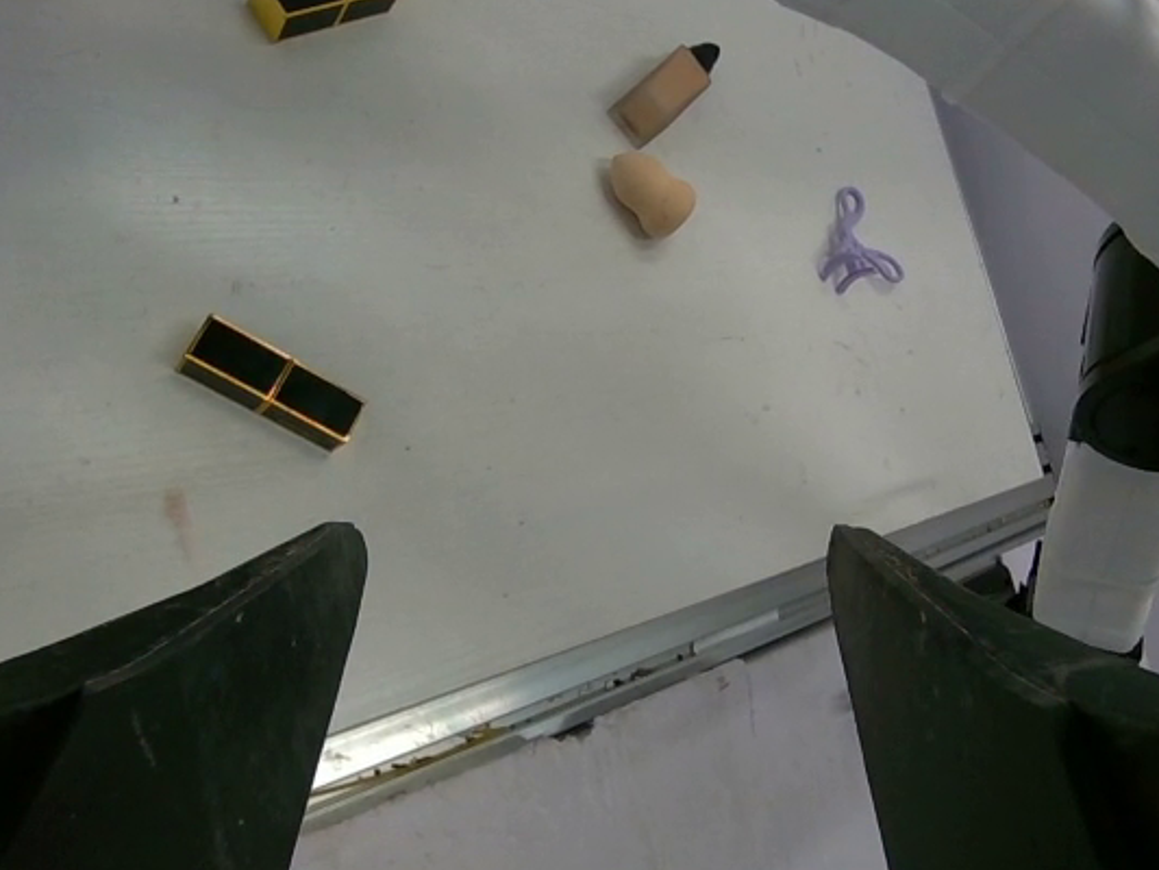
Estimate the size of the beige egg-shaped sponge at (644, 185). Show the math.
Actual span ≈ 5.6 cm
Opposite edges: (615, 156), (681, 222)
Span in the image = √((681 - 615)² + (222 - 156)²) = 93 px
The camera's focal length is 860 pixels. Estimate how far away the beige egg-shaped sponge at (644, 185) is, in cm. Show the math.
Distance from the camera = focal length × actual span / span in the image = 860 × 5.6 / 93 = 51.8 cm
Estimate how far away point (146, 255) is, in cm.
36.5
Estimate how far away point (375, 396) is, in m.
0.412
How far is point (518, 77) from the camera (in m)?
0.506
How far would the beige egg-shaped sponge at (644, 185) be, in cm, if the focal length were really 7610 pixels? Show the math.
Distance from the camera = focal length × actual span / span in the image = 7610 × 5.6 / 93 = 458.2 cm
